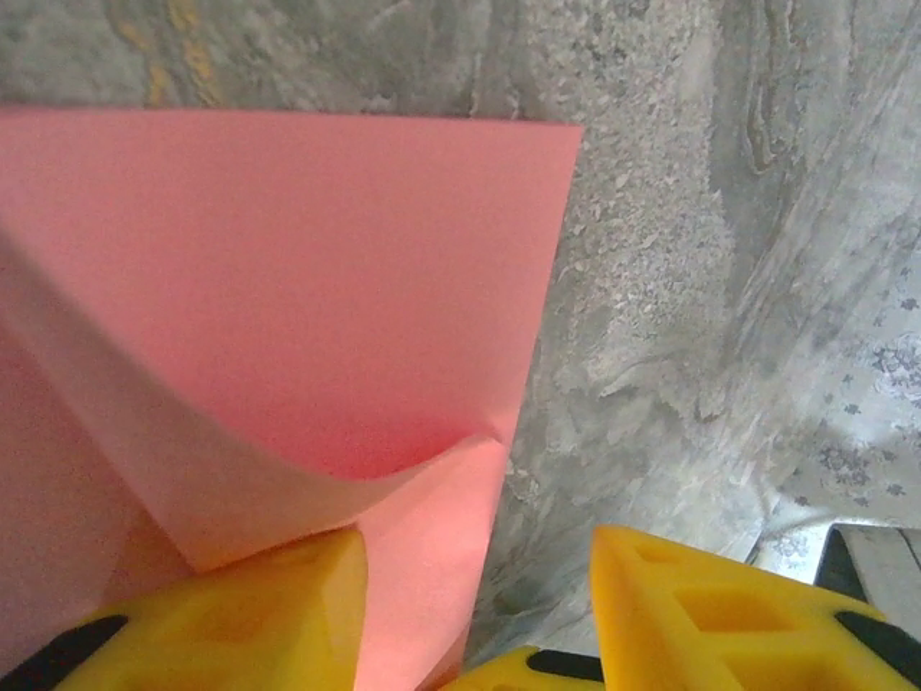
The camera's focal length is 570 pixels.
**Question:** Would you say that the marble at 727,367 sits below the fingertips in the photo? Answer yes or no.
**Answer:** No.

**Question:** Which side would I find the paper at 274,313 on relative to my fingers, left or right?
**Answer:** Compared with the jaws, the paper at 274,313 is off to the left.

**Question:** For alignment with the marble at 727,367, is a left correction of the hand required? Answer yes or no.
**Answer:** No.

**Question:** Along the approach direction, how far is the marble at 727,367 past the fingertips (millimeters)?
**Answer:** Moving straight along its axis, the tool tip reaches the level of the marble at 727,367 after 121 millimeters.

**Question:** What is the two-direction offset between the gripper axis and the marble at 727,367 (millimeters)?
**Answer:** To center the marble at 727,367 on the tool axis, the gripper moves 96 millimeters to the right and 28 millimeters down.

